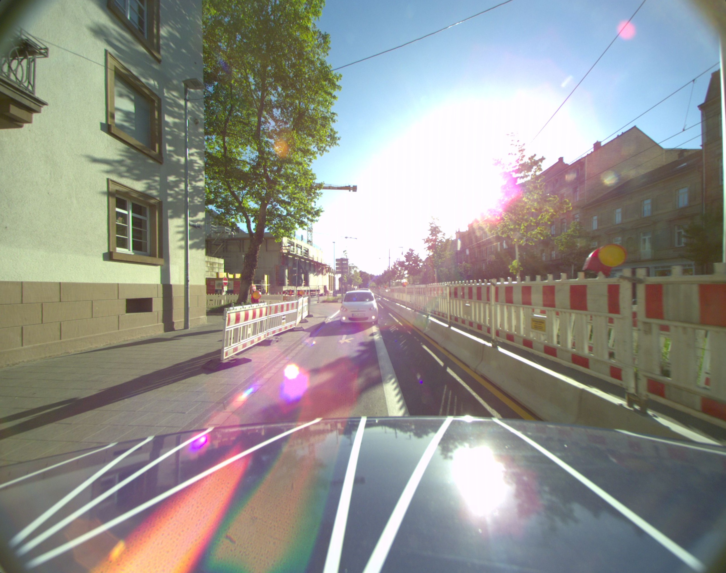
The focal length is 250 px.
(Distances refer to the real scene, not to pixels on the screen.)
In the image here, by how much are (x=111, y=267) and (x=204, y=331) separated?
3.42 meters

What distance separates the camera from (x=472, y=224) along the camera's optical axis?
233 ft

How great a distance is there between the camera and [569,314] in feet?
8.71

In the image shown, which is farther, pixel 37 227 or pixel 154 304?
pixel 154 304

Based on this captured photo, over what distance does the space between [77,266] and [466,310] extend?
8635 mm

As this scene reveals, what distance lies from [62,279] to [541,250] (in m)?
52.7

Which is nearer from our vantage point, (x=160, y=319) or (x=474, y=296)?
(x=474, y=296)

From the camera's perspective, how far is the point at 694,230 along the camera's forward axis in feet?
61.1

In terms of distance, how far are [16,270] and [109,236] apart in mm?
1942

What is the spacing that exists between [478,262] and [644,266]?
3967 centimetres

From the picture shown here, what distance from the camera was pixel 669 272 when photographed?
81.9ft

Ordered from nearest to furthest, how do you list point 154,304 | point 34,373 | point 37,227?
1. point 34,373
2. point 37,227
3. point 154,304

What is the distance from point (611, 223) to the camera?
3064 centimetres

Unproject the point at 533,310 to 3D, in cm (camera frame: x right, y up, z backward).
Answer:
(215, -28, -324)

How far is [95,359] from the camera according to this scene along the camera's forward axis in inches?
219

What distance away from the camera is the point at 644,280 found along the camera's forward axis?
89.2ft

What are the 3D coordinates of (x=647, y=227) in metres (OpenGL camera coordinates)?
(29.53, 6.44, -26.60)

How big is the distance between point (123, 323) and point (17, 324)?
2047 mm

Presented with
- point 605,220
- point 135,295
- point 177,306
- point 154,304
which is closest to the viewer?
point 135,295

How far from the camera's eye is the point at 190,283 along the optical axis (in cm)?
932

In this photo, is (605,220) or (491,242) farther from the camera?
(491,242)

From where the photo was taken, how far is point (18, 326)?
4728 mm

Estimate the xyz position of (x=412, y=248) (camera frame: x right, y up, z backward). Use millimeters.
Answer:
(5323, 4537, -28505)
